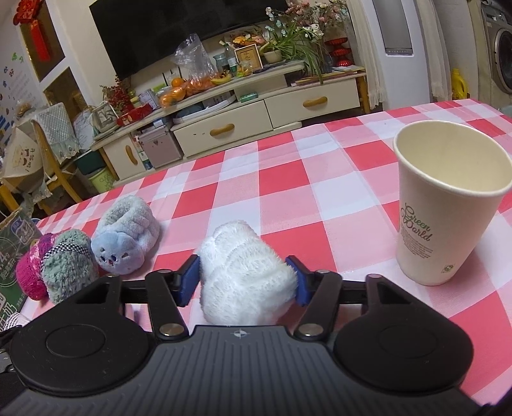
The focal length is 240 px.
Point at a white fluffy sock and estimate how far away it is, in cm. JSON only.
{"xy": [246, 272], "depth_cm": 10.3}
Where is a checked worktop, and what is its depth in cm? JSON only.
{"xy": [288, 179], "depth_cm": 24.9}
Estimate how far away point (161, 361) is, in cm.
4.4
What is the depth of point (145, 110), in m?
1.21
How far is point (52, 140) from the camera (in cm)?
115.4
